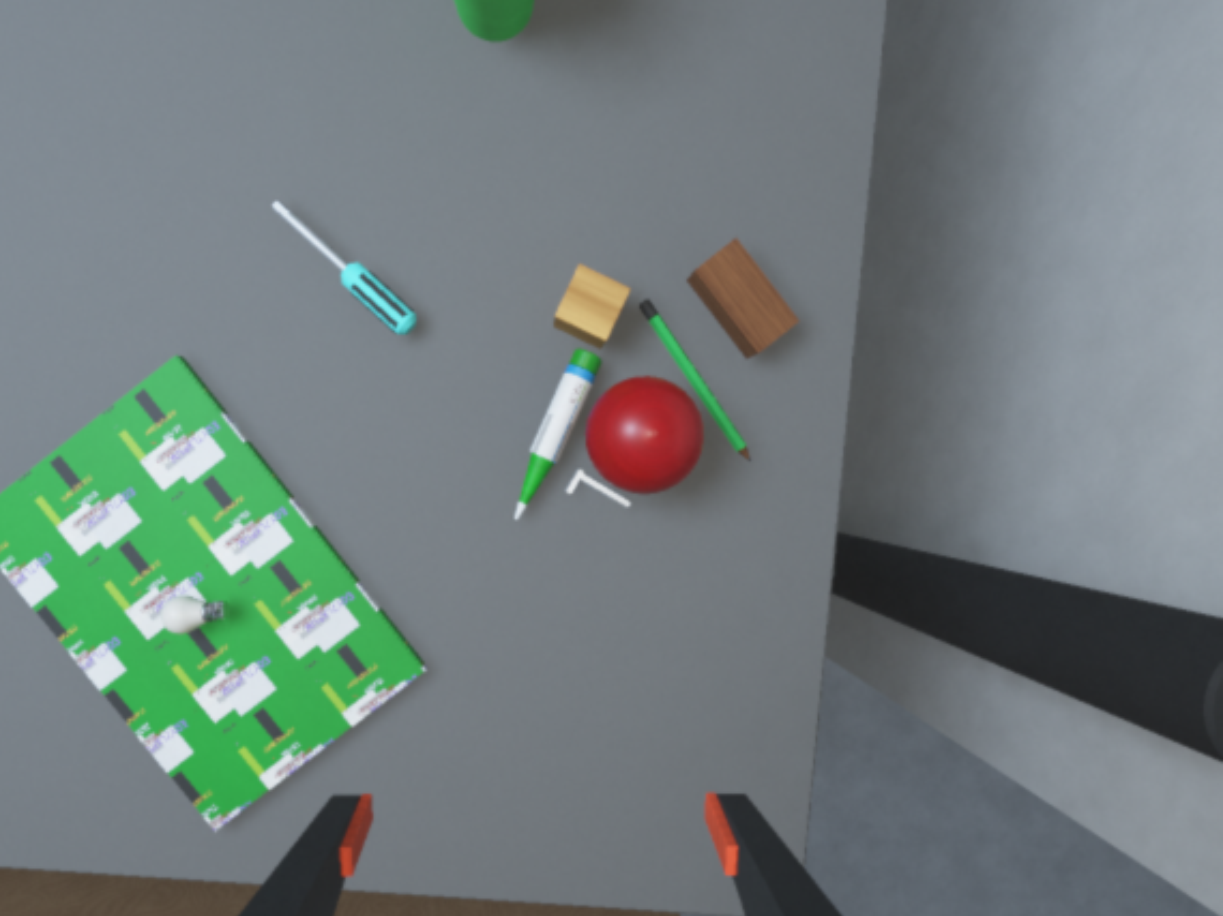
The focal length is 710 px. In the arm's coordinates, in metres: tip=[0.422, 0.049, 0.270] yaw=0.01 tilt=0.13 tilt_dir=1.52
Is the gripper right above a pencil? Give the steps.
Pencil: at (694, 378)
Spot straight below the gripper: (534, 571)
Gap right in the image ≈ 0.097 m
Gap up in the image ≈ 0.117 m
Image right, in the arm's axes = (cos(yaw), sin(yaw)) = (cos(0.01), sin(0.01)) = (1.000, 0.010)
Image up, in the arm's axes = (-sin(yaw), cos(yaw)) = (-0.010, 1.000)
Move = gap right × image right + gap up × image up = 0.097 × (1.000, 0.010) + 0.117 × (-0.010, 1.000) = (0.096, 0.118) m
Goal = tip + move = (0.422, 0.049) + (0.096, 0.118) = (0.518, 0.167) m
Distance to move = √(0.096² + 0.118²) = 0.152 m
Lined up (within 0.02 m)? 0.152 ≥ 0.02, so no
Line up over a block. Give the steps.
Block: at (741, 299)
Spot straight below the gripper: (534, 571)
Gap right in the image ≈ 0.120 m
Gap up in the image ≈ 0.161 m
Image right, in the arm's axes = (cos(yaw), sin(yaw)) = (cos(0.01), sin(0.01)) = (1.000, 0.010)
Image up, in the arm's axes = (-sin(yaw), cos(yaw)) = (-0.010, 1.000)
Move = gap right × image right + gap up × image up = 0.120 × (1.000, 0.010) + 0.161 × (-0.010, 1.000) = (0.118, 0.162) m
Goal = tip + move = (0.422, 0.049) + (0.118, 0.162) = (0.540, 0.211) m
Distance to move = √(0.118² + 0.162²) = 0.200 m
Lined up before the move (within 0.02 m)? 0.200 ≥ 0.02, so no
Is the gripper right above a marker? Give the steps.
Marker: at (558, 421)
Spot straight below the gripper: (534, 571)
Gap right in the image ≈ 0.015 m
Gap up in the image ≈ 0.091 m
Image right, in the arm's axes = (cos(yaw), sin(yaw)) = (cos(0.01), sin(0.01)) = (1.000, 0.010)
Image up, in the arm's axes = (-sin(yaw), cos(yaw)) = (-0.010, 1.000)
Move = gap right × image right + gap up × image up = 0.015 × (1.000, 0.010) + 0.091 × (-0.010, 1.000) = (0.014, 0.091) m
Goal = tip + move = (0.422, 0.049) + (0.014, 0.091) = (0.436, 0.140) m
Distance to move = √(0.014² + 0.091²) = 0.092 m
Lined up (within 0.02 m)? 0.092 ≥ 0.02, so no
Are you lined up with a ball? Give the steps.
Ball: at (644, 434)
Spot straight below the gripper: (534, 571)
Gap right in the image ≈ 0.058 m
Gap up in the image ≈ 0.081 m
Image right, in the arm's axes = (cos(yaw), sin(yaw)) = (cos(0.01), sin(0.01)) = (1.000, 0.010)
Image up, in the arm's axes = (-sin(yaw), cos(yaw)) = (-0.010, 1.000)
Move = gap right × image right + gap up × image up = 0.058 × (1.000, 0.010) + 0.081 × (-0.010, 1.000) = (0.057, 0.082) m
Goal = tip + move = (0.422, 0.049) + (0.057, 0.082) = (0.479, 0.131) m
Distance to move = √(0.057² + 0.082²) = 0.100 m
Lined up (within 0.02 m)? 0.100 ≥ 0.02, so no
